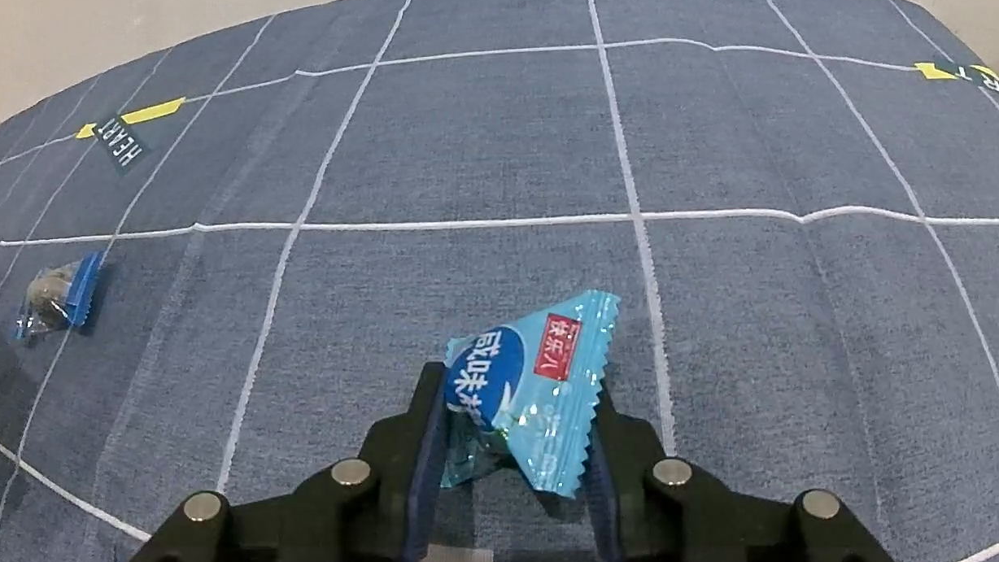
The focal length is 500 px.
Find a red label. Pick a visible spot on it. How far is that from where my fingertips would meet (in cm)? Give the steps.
Where the fingertips would meet: at (513, 383), depth: about 12.9 cm
Red label: at (560, 333), depth: about 10.3 cm
Forward = object depth - fingertip depth = 10.3 - 12.9 = -2.6 cm
Right of the fingertips: about 1.0 cm
Down from the fingertips: about -1.8 cm
Distance = sqrt(forward^2 + right^2 + down^2) = sqrt((-2.6)^2 + 1.0^2 + (-1.8)^2) = 3.3 cm
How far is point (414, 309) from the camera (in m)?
0.153
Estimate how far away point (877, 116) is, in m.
0.190
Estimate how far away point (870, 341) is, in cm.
12.2
